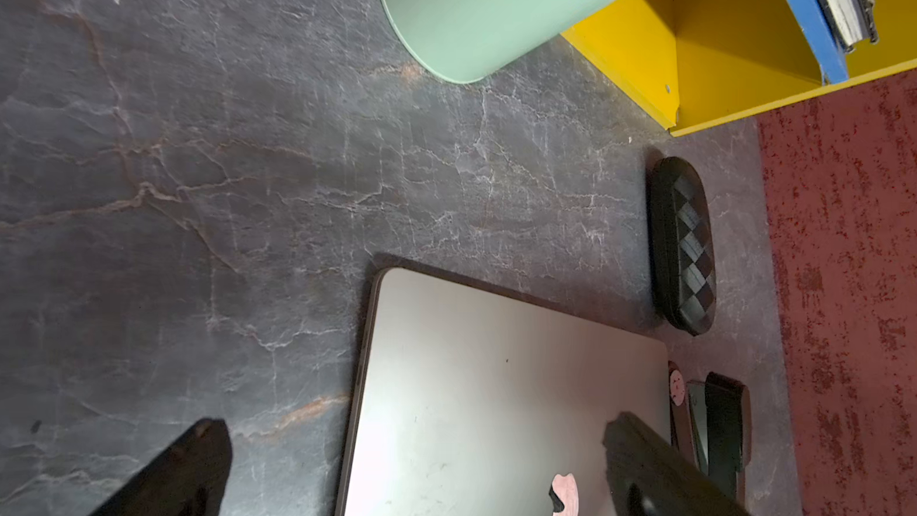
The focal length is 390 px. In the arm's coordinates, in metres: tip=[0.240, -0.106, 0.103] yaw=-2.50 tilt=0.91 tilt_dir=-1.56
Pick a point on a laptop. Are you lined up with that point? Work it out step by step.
Laptop: pixel (492, 385)
Going straight down, the gripper lands at: (282, 378)
Offset right in the image: about 0.117 m
Offset up in the image: about -0.012 m
Image right, in the arm's axes = (cos(yaw), sin(yaw)) = (cos(-2.50), sin(-2.50)) = (-0.801, -0.598)
Image up, in the arm's axes = (-sin(yaw), cos(yaw)) = (0.598, -0.801)
Move = offset right * image right + offset up * image up = 0.117 * (-0.801, -0.598) + (-0.012) * (0.598, -0.801) = (-0.101, -0.060) m
New position = tip + move = (0.240, -0.106) + (-0.101, -0.060) = (0.139, -0.166) m
Distance to move = sqrt((-0.101)^2 + (-0.060)^2) = 0.117 m
Lined up (within 0.02 m)? 0.117 >= 0.02, so no
